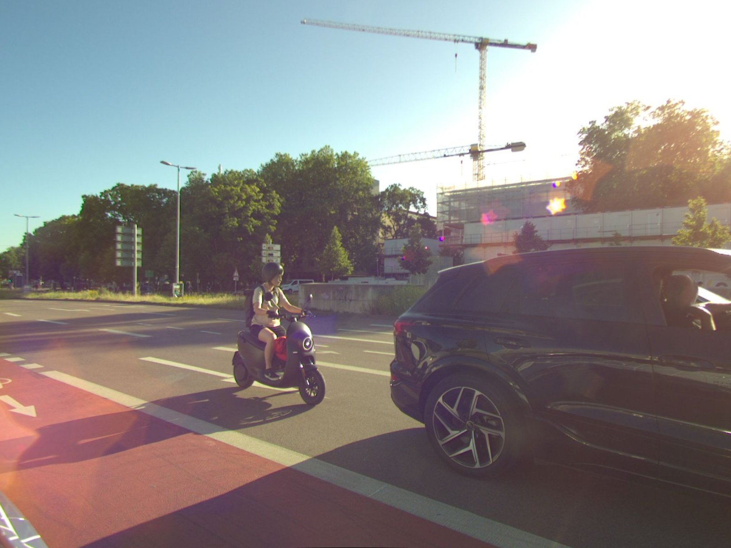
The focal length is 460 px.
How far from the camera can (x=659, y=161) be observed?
48.7 metres

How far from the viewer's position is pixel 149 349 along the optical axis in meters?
9.74

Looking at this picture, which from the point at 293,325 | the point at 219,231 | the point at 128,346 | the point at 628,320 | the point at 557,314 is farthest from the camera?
the point at 219,231

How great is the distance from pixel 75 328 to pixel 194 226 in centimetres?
5058

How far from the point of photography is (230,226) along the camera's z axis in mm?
58955

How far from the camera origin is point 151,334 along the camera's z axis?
1259cm

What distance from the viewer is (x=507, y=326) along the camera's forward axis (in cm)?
316

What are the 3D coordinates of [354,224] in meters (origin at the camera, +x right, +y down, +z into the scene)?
(-2.00, -8.32, 78.98)

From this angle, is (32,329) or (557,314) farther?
(32,329)

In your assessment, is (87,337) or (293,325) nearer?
(293,325)

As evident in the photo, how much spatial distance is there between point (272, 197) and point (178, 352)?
6049cm

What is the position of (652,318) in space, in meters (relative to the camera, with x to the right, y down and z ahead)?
(1.69, 0.25, 2.73)

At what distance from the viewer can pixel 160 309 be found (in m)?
23.6

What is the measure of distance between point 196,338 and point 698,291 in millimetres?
10870

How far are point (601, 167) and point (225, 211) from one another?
46633mm

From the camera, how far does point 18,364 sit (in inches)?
318

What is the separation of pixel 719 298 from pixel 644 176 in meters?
62.0

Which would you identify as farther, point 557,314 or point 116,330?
point 116,330

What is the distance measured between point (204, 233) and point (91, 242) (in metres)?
26.0

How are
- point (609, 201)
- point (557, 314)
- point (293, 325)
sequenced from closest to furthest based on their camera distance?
point (557, 314), point (293, 325), point (609, 201)

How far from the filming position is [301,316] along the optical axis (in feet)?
18.6

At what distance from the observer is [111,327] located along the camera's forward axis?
14614 mm

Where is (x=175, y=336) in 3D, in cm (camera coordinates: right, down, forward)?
(-511, 163, 1208)
